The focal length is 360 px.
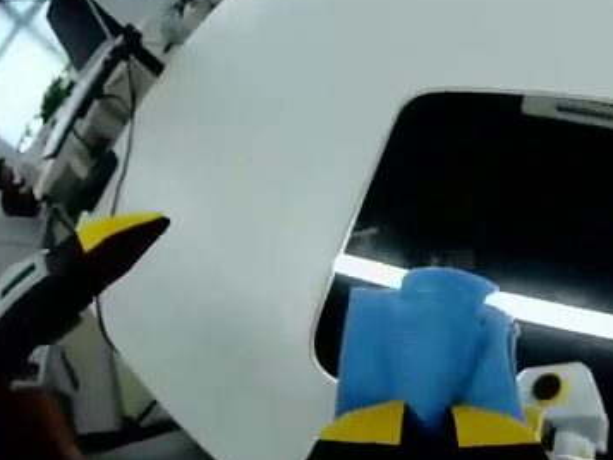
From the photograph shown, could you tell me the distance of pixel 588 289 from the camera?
0.339 ft

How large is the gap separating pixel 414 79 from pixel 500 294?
14.9cm

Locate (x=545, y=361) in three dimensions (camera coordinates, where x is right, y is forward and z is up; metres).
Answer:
(0.084, 0.104, -0.049)

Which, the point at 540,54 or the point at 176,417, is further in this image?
the point at 176,417

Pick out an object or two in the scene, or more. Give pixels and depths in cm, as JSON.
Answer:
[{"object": "blue cloth", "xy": [419, 349], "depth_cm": 10.2}]

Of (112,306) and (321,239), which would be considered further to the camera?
(112,306)

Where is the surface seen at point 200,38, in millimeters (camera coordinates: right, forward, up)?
(-212, 568, 333)

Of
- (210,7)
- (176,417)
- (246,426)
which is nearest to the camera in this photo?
(246,426)

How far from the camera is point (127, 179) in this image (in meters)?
0.441

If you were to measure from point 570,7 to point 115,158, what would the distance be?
23.16 inches

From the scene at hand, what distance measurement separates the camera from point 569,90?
14.3 cm

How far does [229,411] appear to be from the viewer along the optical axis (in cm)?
18.9

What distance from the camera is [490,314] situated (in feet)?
0.339

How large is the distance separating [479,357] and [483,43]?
196 mm

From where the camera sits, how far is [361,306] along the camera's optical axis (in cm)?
12.4

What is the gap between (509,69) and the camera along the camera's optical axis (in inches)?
6.73

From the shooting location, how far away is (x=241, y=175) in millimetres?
269

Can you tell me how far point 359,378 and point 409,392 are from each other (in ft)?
0.061
